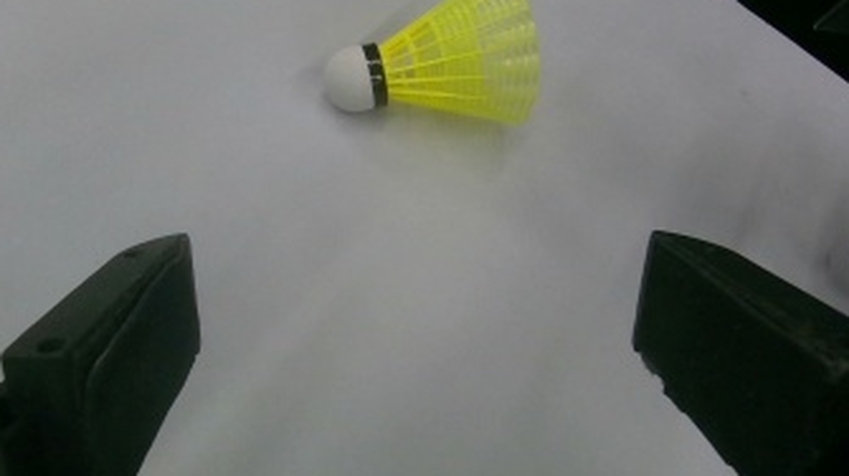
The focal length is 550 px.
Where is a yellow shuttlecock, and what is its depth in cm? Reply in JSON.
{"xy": [447, 49], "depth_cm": 21.7}
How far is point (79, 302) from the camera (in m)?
0.073
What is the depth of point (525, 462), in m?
0.188
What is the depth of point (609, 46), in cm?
30.6
